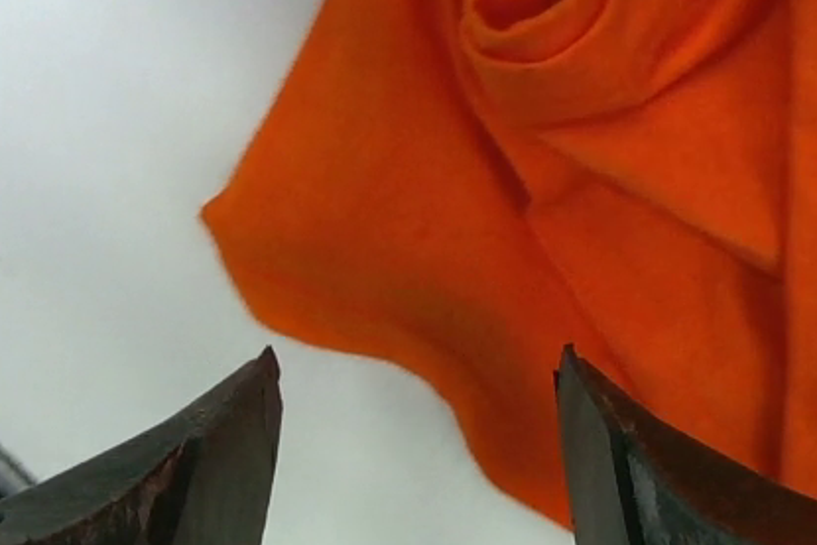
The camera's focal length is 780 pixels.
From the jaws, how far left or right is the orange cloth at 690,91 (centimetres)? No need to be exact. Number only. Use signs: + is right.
6
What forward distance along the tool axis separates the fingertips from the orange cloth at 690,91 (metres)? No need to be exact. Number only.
0.05
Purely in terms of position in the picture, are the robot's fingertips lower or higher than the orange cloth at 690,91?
lower
